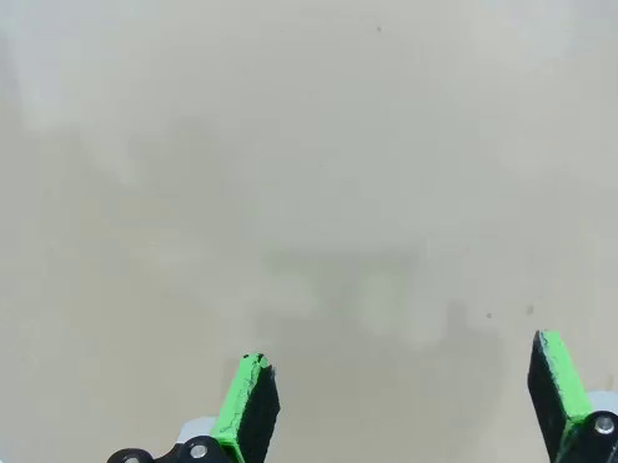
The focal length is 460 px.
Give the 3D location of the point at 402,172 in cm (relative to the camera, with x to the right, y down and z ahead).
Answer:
(5.4, -3.4, 26.0)

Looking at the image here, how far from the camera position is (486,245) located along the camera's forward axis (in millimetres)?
248

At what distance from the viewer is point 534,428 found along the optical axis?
22.5 cm

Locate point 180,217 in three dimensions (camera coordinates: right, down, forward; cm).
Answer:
(-7.5, -0.8, 26.0)

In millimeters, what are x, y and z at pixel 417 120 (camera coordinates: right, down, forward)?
(66, -68, 267)

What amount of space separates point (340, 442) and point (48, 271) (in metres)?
0.206

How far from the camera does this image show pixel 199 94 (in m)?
0.277

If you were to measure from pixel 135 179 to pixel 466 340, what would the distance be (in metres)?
0.217

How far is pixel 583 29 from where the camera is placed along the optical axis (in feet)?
0.908

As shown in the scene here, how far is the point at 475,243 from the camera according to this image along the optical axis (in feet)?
0.816

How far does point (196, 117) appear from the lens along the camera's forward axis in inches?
10.78

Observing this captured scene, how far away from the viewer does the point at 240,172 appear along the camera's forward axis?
0.265m

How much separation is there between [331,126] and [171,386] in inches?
7.02

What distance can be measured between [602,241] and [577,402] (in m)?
0.200

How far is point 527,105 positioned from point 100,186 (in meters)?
0.277

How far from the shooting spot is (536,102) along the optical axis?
26.5cm

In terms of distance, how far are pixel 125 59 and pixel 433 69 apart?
0.683 feet

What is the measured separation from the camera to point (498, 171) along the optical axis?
0.843 feet
